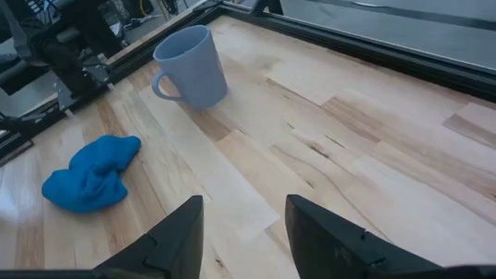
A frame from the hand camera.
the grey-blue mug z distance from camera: 40.8 centimetres
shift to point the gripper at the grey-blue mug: left 3.3 centimetres / up 3.1 centimetres
